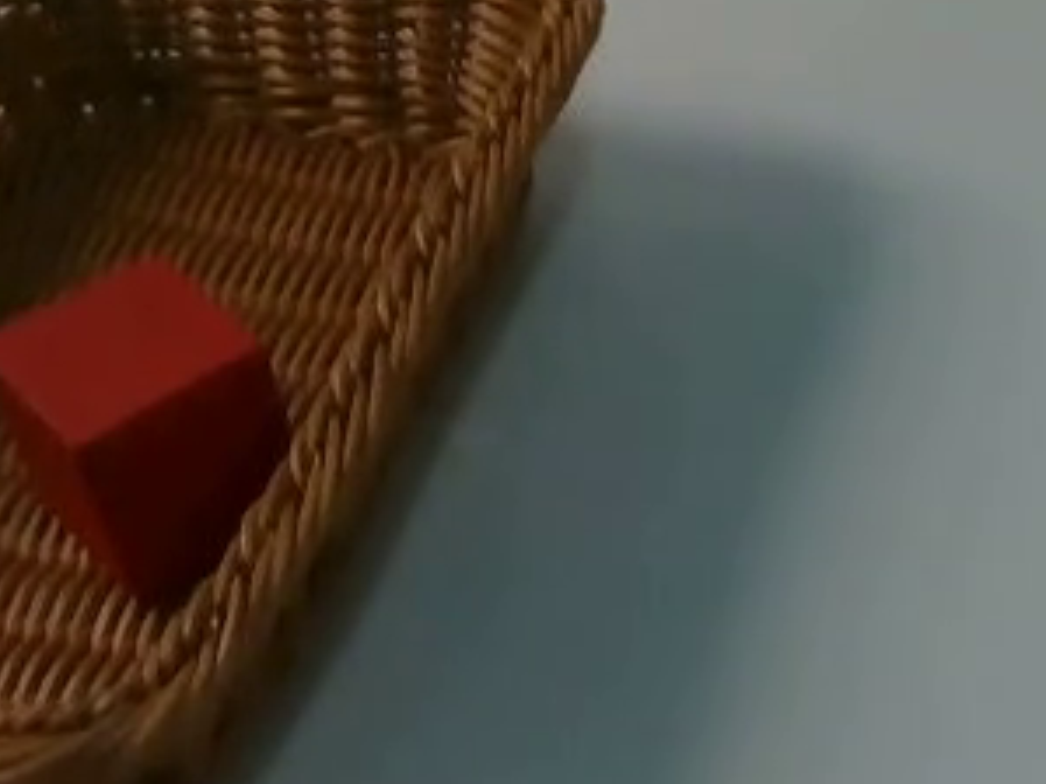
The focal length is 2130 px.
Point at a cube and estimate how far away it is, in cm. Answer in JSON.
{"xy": [134, 418], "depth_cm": 48.6}
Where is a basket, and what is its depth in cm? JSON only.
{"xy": [411, 306], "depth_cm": 51.5}
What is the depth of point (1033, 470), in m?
0.542
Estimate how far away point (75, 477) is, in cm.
48.7
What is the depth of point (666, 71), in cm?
65.1
